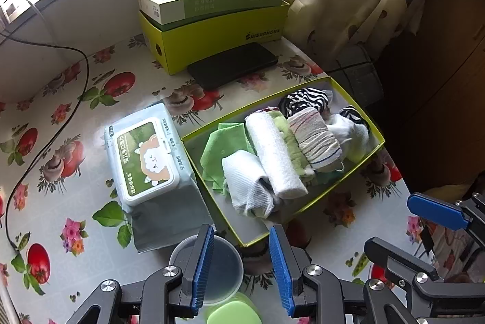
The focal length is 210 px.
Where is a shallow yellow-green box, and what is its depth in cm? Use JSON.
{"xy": [179, 47], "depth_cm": 29.1}
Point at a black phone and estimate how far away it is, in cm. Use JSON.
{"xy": [213, 71], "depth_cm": 33.3}
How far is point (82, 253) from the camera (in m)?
0.219
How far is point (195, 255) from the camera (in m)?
0.092
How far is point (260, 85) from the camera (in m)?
0.341
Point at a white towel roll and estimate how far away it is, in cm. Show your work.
Position in the image: (270, 147)
Endpoints: (261, 162), (287, 150)
Size in the image = sqrt((287 - 261)^2 + (162 - 150)^2) = 29 px
True size ≈ 3.0 cm
Depth = focal length * true size / size in the image = 210 * 3.0 / 29 = 21.7 cm
